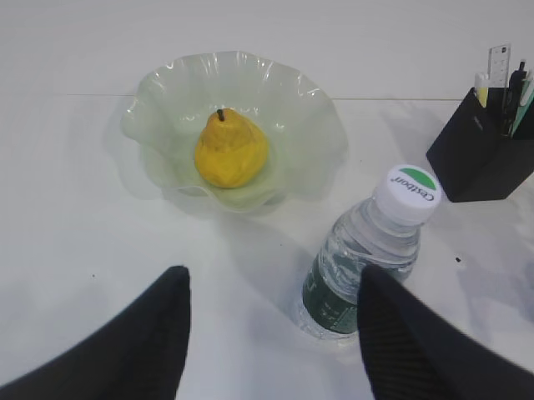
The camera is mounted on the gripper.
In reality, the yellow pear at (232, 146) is 0.07 m wide.
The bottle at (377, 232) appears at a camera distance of 0.24 m.
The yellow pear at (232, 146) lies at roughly 0.37 m from the camera.
